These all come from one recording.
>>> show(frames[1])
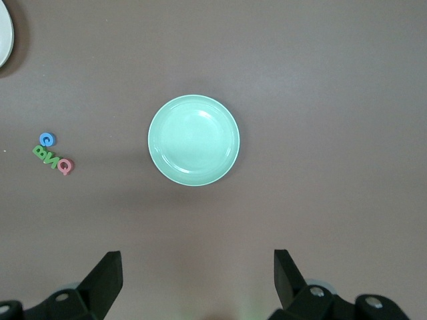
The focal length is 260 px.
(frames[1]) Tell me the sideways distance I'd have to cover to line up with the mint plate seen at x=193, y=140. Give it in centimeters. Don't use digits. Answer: Three centimetres to the left.
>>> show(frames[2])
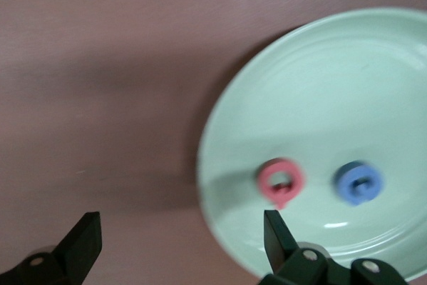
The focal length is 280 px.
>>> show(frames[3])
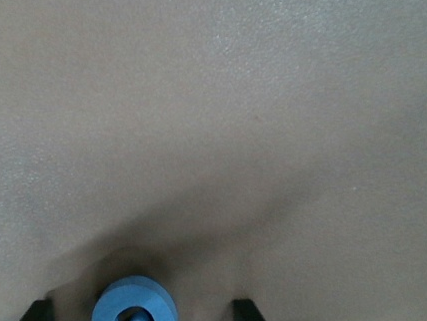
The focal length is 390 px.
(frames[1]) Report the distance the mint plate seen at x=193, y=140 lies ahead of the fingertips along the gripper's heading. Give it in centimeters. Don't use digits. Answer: Forty-three centimetres.
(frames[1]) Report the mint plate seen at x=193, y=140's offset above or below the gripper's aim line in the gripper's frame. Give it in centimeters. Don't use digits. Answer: Six centimetres up.
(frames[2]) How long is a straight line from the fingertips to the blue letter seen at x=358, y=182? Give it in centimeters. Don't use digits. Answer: Thirteen centimetres.
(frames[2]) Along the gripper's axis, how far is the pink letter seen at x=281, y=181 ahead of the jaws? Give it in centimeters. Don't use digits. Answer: Four centimetres.
